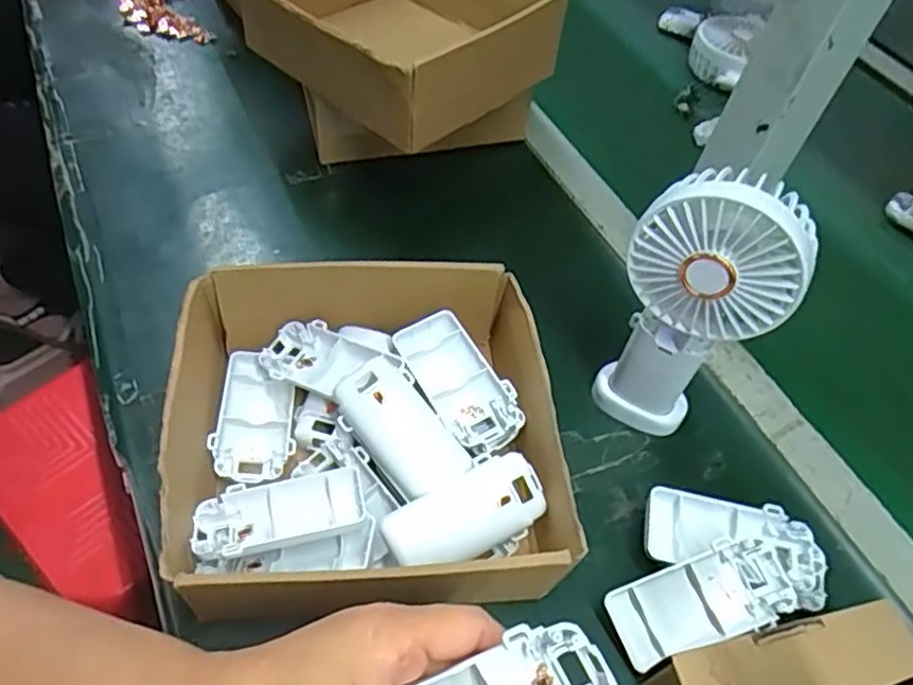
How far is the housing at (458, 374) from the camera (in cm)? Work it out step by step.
Endpoints: (412, 323), (508, 444)
Actual size ≈ 9.9 cm
Size in pixels = √((508 − 412)² + (444 − 323)²) = 154 px
Focal length ≈ 690 px
Depth = focal length × actual size ÷ size in pixels = 690 × 9.9 ÷ 154 = 44.4 cm
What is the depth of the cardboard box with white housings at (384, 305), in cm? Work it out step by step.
Endpoints: (159, 444), (562, 444)
Actual size ≈ 24.5 cm
Size in pixels = 562 − 159 = 403 px
Depth = focal length × actual size ÷ size in pixels = 690 × 24.5 ÷ 403 = 41.9 cm
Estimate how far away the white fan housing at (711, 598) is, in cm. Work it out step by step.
Endpoints: (618, 637), (781, 570)
Actual size ≈ 9.7 cm
Size in pixels = √((781 − 618)² + (637 − 570)²) = 176 px
Depth = focal length × actual size ÷ size in pixels = 690 × 9.7 ÷ 176 = 38.0 cm
